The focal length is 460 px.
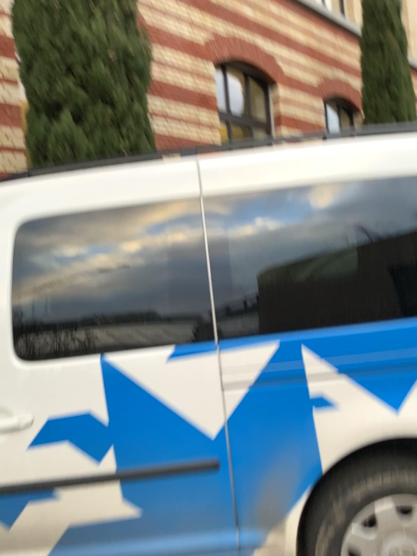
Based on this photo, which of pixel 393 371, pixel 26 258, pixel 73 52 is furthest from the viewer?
pixel 73 52

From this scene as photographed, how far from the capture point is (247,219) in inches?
66.5

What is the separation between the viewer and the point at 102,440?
5.12 ft

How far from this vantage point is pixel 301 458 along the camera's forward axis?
1542 mm

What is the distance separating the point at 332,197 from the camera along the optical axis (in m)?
1.69

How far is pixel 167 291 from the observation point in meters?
1.62

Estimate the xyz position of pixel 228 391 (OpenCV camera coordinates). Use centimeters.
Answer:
(7, 41, 156)

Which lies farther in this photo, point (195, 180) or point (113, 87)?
point (113, 87)

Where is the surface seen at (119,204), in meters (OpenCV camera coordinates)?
(-0.33, -0.25, 1.72)

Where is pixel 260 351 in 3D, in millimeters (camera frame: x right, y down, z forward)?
(182, 275, 1570)

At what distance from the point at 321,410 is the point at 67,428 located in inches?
34.3

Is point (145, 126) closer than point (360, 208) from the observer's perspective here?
No

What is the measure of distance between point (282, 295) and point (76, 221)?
32.1 inches

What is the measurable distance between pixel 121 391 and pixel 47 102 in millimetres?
3172

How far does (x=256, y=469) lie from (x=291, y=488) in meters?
0.13

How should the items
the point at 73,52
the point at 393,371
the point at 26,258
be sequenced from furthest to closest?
the point at 73,52 > the point at 26,258 > the point at 393,371

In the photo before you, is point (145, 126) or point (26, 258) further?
point (145, 126)

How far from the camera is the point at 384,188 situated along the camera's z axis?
1695mm

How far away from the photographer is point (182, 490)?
1.56 metres

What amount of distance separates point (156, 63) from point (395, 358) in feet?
12.3

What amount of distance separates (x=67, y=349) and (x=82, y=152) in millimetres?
2655

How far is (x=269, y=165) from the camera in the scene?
1.79m

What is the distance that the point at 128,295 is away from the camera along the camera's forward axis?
5.31ft
